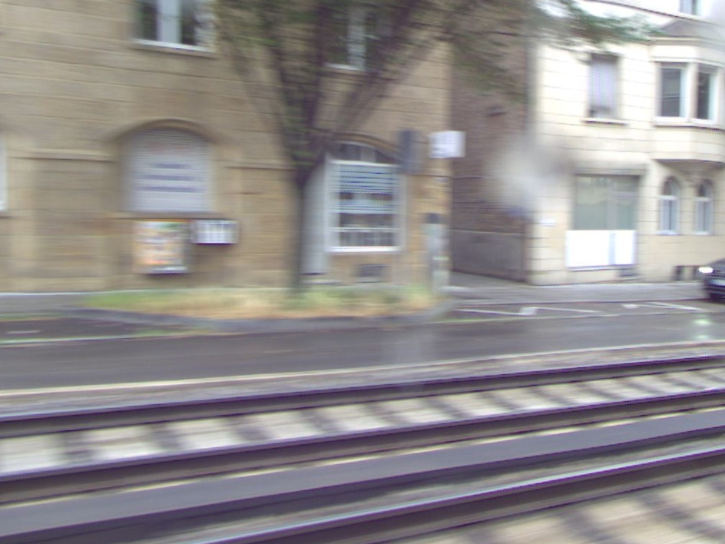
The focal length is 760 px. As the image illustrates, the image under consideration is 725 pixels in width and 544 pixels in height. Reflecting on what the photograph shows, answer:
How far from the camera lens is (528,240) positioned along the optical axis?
20297mm

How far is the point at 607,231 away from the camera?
2173 centimetres

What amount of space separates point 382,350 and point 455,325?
276 cm

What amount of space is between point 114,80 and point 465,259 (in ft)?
38.8

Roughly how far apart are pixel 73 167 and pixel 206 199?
2760mm

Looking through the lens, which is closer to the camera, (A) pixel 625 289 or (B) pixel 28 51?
(B) pixel 28 51

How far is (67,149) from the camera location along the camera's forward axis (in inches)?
573

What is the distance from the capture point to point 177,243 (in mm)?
15552

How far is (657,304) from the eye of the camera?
16270mm

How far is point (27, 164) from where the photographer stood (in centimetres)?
1433

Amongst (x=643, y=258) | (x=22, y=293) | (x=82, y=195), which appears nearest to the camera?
(x=22, y=293)

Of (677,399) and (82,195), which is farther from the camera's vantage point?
(82,195)

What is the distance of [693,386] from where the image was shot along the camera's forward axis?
8.43 meters

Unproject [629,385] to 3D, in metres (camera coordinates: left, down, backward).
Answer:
(-2.96, 1.21, -8.29)

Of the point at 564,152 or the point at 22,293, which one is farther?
the point at 564,152

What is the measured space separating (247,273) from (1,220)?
4788 mm

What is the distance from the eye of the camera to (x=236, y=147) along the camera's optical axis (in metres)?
16.1

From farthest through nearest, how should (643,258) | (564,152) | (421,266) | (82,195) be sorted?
(643,258) → (564,152) → (421,266) → (82,195)

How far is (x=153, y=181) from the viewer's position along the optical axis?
15812 mm

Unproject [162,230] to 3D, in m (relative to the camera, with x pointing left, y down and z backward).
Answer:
(4.01, -0.82, -15.44)

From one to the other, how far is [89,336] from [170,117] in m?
6.35

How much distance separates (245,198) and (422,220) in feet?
12.5

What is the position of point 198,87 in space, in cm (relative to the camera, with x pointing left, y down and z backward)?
(336, -365, -1569)
